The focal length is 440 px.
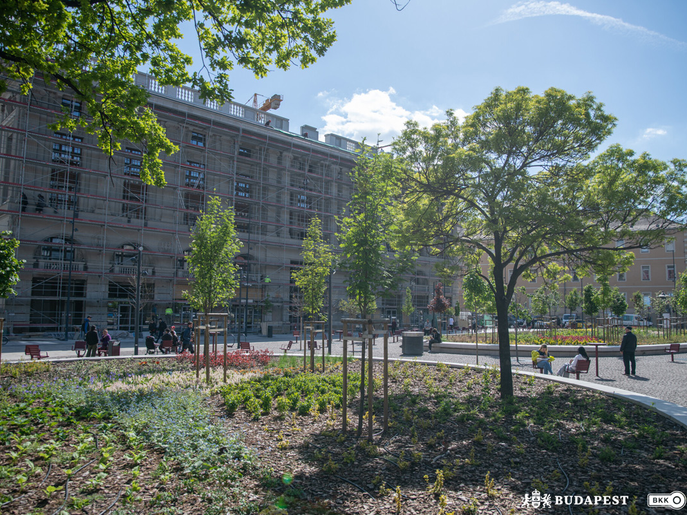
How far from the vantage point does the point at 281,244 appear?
120 ft

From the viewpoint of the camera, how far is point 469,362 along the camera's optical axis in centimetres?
1676

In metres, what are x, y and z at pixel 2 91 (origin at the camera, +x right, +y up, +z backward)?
(-5.72, 2.78, -7.36)

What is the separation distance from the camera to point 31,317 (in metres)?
27.0

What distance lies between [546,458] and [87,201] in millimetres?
30718

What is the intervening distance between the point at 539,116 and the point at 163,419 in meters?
9.12

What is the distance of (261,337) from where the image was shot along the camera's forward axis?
3288 cm

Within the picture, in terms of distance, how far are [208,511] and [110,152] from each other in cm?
663

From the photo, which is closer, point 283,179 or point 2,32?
point 2,32

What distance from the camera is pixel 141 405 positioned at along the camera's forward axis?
747 centimetres

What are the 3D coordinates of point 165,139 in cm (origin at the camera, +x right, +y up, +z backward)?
(-335, 223, -827)

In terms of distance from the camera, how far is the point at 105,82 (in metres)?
6.98

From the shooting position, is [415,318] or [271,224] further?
[415,318]

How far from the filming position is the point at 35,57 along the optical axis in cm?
668

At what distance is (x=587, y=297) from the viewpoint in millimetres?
31955

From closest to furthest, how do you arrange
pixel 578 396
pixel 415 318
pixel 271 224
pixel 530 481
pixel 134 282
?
pixel 530 481
pixel 578 396
pixel 134 282
pixel 271 224
pixel 415 318

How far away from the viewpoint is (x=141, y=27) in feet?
23.6

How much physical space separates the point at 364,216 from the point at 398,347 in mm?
18582

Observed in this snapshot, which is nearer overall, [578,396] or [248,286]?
[578,396]

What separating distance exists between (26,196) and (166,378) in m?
22.5

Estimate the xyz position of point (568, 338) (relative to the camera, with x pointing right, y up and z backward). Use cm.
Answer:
(1118, -405, -2179)

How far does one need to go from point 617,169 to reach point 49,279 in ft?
93.4

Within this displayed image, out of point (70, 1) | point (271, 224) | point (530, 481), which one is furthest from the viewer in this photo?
point (271, 224)
